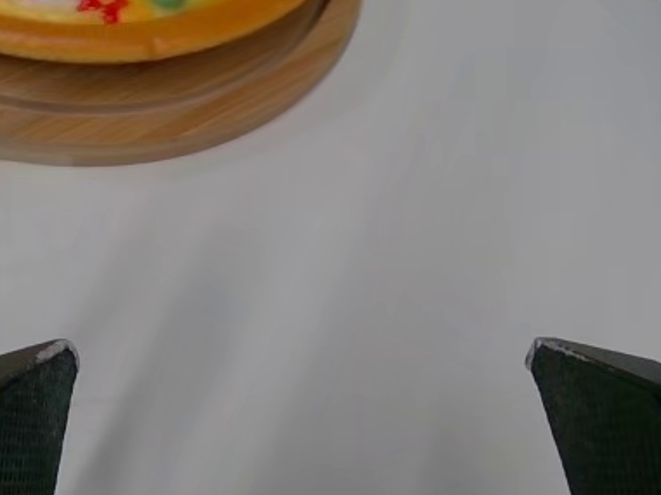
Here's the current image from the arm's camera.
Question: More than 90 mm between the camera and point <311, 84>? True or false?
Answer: true

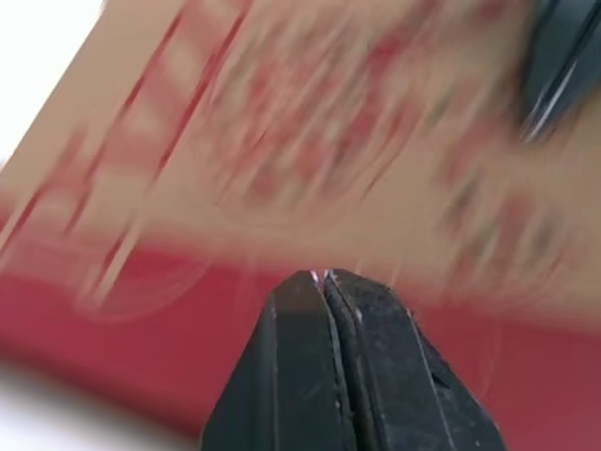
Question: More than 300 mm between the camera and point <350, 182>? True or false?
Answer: false

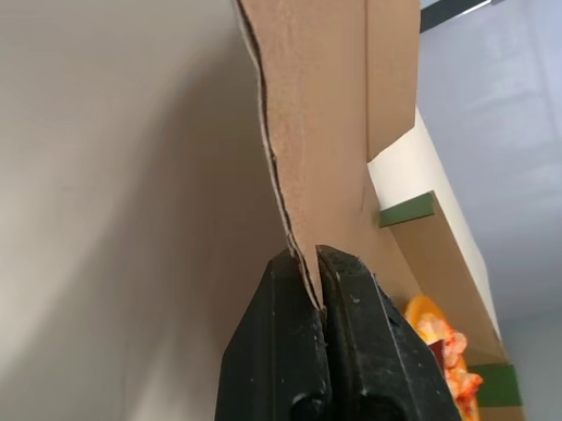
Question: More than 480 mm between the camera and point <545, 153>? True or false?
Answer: true

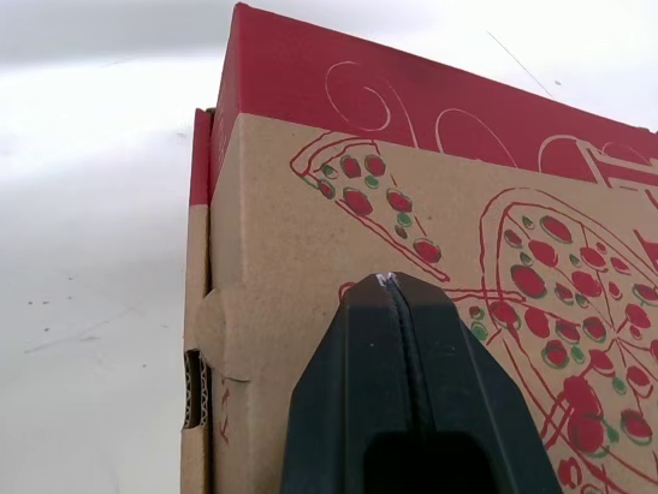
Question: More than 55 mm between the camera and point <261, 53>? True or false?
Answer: true

